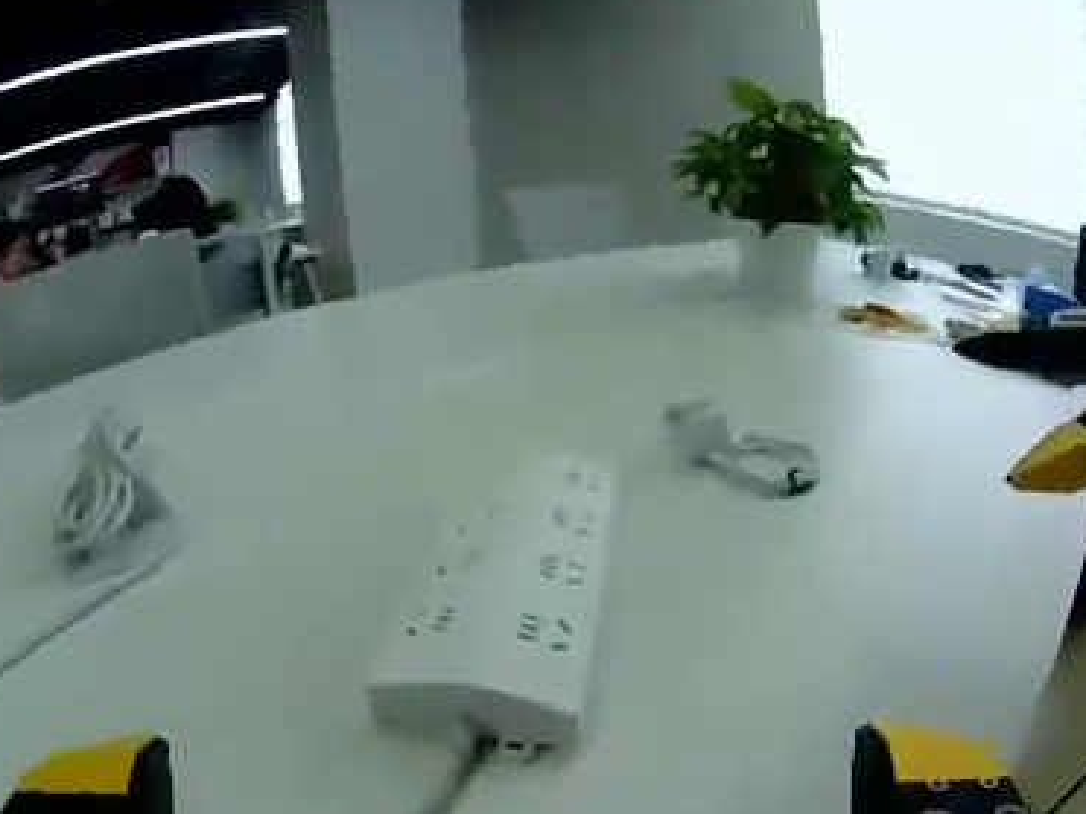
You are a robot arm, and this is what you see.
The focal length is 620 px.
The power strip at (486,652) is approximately 0.088 meters in width.
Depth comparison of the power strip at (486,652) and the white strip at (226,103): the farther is the white strip.
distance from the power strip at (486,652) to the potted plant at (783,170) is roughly 0.889 meters
